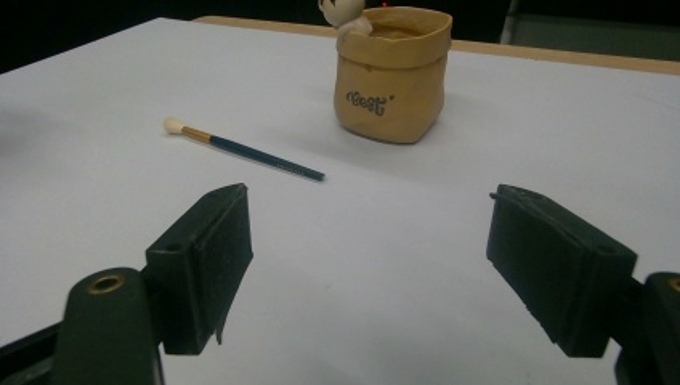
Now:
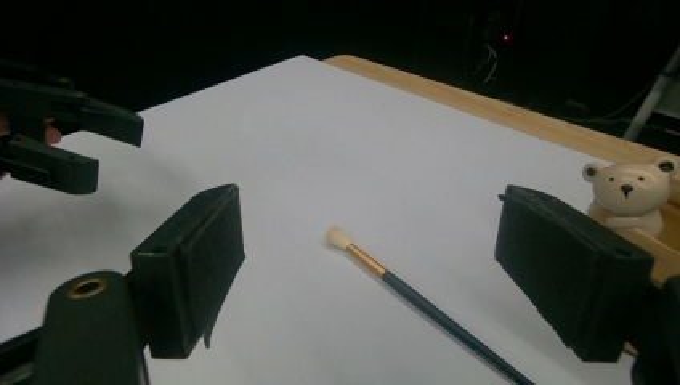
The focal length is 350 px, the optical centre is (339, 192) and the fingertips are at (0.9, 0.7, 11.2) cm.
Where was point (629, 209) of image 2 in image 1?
[341, 15]
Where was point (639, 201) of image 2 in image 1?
[343, 6]
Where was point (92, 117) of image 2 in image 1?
out of view
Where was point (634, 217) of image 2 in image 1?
[348, 23]
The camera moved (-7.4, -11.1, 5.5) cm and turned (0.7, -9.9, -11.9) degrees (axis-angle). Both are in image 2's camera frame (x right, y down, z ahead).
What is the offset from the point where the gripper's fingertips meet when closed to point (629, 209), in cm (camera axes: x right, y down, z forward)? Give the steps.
Match in image 1: (341, 15)
Lens distortion: small
Without the rotation = (341, 15) rotated by (-0.7, 9.9, 11.9) degrees = (439, 27)
Parallax in x = 439 - 629 = -190 px
Pixels from centre = 439 - 339 = 100 px
Depth = (focal length × move right - pixels from centre × move ahead) / parallax = (350 × (-7.4) - 100 × 5.5) / (-190) = (-2590 - 550) / (-190) = -3140 / (-190) = 16.5 cm
Right of the camera = (x - centre x) × depth / focal length = (629 - 339) × 16.5 / 350 = 13.7 cm
Down from the camera = (y - centre y) × depth / focal length = (209 - 192) × 16.5 / 350 = 0.8 cm
Offset = (right, down, depth) - fingertips = (13.7, 0.8, 16.5) - (0.9, 0.7, 11.2) = (12.8, 0.1, 5.3) cm
Between the fingers? no
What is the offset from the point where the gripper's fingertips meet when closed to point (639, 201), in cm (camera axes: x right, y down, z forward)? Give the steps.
Match in image 1: (343, 6)
Lens distortion: small
Without the rotation = (343, 6) rotated by (-0.7, 9.9, 11.9) degrees = (443, 18)
Parallax in x = 443 - 639 = -196 px
Pixels from centre = 443 - 339 = 104 px
Depth = (focal length × move right - pixels from centre × move ahead) / parallax = (350 × (-7.4) - 104 × 5.5) / (-196) = (-2590 - 572) / (-196) = -3162 / (-196) = 16.1 cm
Right of the camera ≈ 14.0 cm
Down from the camera ≈ 0.4 cm
Offset = (right, down, depth) - fingertips = (14.0, 0.4, 16.1) - (0.9, 0.7, 11.2) = (13.1, -0.3, 4.9) cm
Between the fingers? no
